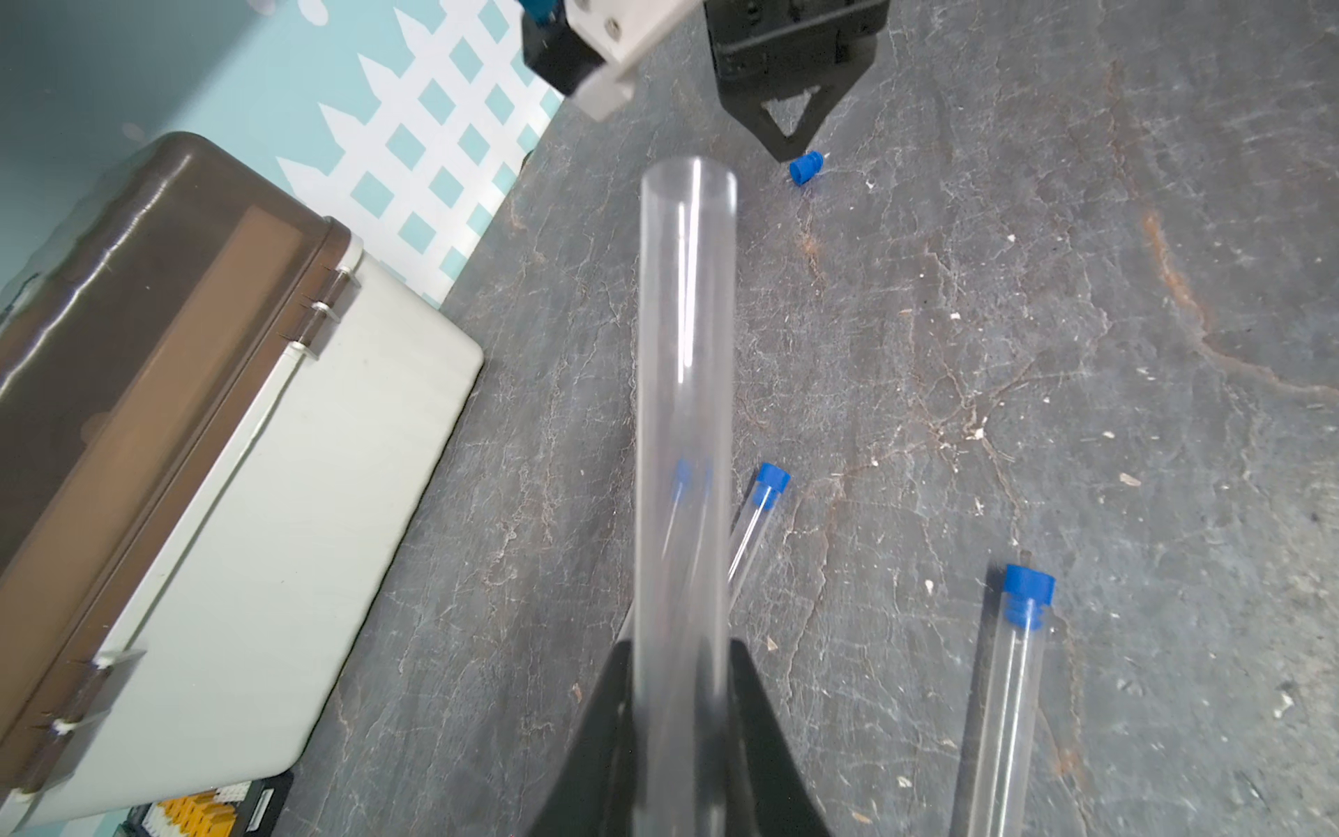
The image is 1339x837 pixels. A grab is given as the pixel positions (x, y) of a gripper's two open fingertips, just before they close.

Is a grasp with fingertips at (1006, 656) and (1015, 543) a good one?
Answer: Yes

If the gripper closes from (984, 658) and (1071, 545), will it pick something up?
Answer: Yes

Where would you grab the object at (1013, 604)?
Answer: [[969, 584], [1086, 620]]

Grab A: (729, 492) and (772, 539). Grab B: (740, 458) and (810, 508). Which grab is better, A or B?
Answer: B

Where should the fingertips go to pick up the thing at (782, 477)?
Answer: [[749, 466], [798, 506]]

